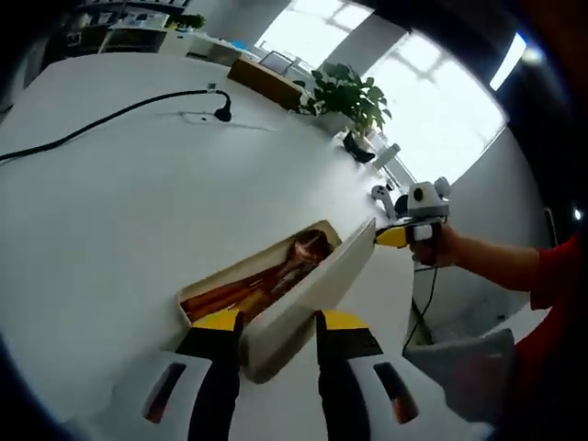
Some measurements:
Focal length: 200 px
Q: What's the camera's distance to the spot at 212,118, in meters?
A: 0.327 m.
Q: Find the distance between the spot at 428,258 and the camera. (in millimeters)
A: 287 mm.
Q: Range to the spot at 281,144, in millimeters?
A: 432 mm.
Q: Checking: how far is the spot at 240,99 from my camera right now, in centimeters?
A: 47.5 cm.
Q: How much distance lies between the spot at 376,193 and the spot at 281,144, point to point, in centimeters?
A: 39.9 cm.
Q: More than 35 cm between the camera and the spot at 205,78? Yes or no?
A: Yes.
